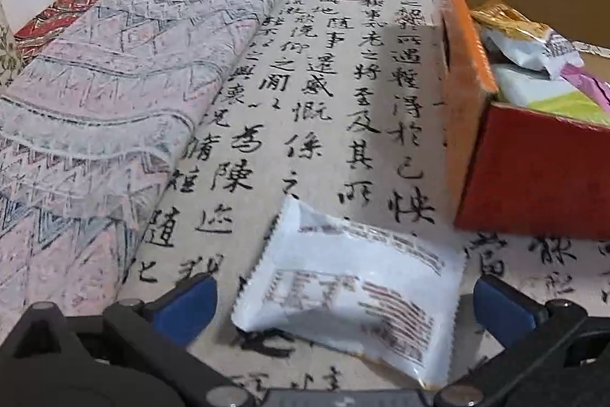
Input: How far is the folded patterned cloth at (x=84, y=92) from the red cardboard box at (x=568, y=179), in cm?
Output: 30.0 centimetres.
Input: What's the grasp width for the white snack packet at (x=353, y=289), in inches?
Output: 2.0 inches.
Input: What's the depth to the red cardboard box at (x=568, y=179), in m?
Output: 0.140 metres.
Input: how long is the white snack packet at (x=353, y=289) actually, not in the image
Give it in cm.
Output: 7.8 centimetres.
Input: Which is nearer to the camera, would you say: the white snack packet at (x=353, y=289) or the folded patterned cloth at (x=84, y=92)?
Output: The white snack packet.
